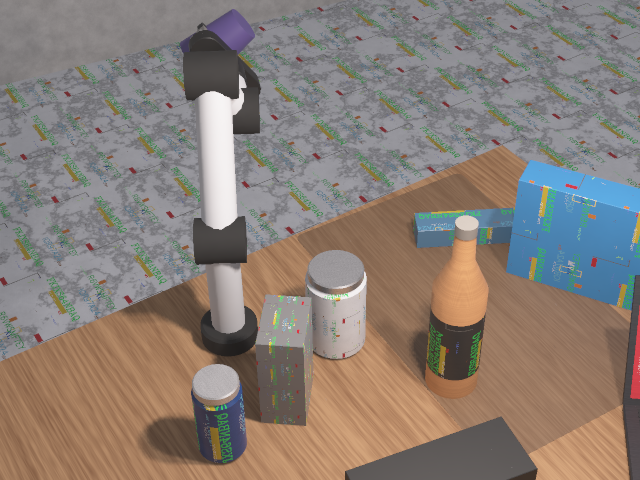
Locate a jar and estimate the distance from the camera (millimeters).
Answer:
(219,413), 1384 millimeters

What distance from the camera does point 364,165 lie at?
3420 mm

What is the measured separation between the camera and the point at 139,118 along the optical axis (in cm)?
363.5

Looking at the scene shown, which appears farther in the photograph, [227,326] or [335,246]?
[335,246]

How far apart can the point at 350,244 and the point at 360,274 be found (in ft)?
0.907

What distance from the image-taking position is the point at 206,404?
4.522 ft

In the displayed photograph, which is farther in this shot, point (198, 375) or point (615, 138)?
point (615, 138)

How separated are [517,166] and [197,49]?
2.191 ft

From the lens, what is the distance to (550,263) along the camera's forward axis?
1682mm

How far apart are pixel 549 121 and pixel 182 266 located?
4.468 feet

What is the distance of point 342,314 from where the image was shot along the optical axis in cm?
153.2

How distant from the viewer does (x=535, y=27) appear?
4051mm

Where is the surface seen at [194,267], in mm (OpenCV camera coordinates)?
(-361, 79, 3070)

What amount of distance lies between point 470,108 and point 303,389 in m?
2.356

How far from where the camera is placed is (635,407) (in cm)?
150.7

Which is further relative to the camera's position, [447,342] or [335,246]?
[335,246]

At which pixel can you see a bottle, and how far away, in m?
[457, 317], 1.429 m

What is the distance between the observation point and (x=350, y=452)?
57.88 inches

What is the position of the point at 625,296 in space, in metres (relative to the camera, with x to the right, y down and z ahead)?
(0.474, 0.088, 1.655)
